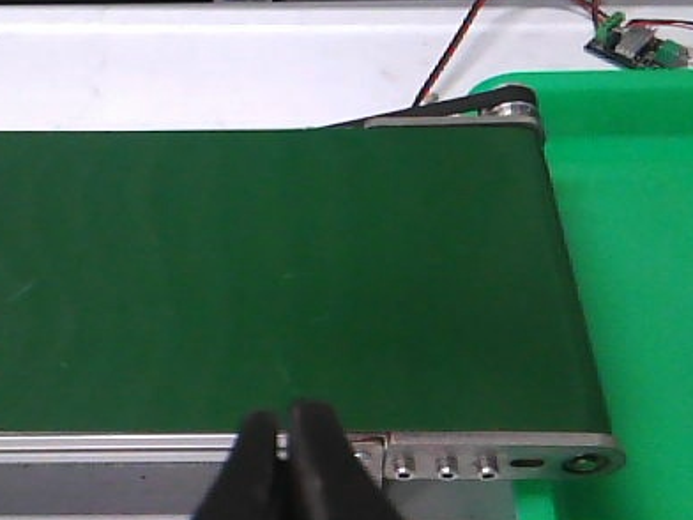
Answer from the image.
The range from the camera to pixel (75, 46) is 519mm.
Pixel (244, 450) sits 98mm from the camera.
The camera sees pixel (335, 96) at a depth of 499mm.
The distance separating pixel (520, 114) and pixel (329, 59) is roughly 163mm.
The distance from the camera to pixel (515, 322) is 327mm.
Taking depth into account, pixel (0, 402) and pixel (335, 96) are 272mm apart.
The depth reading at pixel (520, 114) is 393mm.
